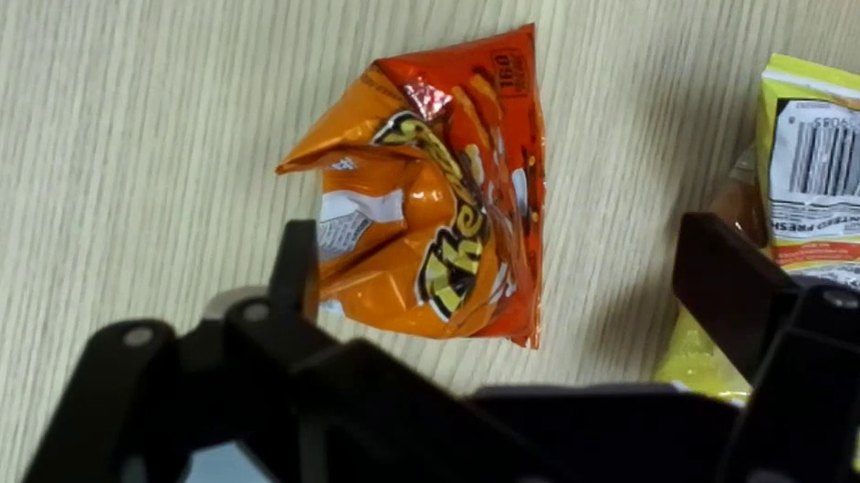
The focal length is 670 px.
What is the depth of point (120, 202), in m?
0.25
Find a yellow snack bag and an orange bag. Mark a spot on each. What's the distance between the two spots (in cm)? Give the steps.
Yellow snack bag: at (851, 165), depth: about 20.2 cm
Orange bag: at (438, 202), depth: about 20.0 cm
Gap across the image: about 12.5 cm
Depth gap = 20.2 - 20.0 = 0.2 cm
Total distance = sqrt(gap across the image^2 + depth gap^2) = sqrt(12.5^2 + 0.2^2) = 12.5 cm
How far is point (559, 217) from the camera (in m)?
0.26
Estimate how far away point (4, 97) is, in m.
0.24
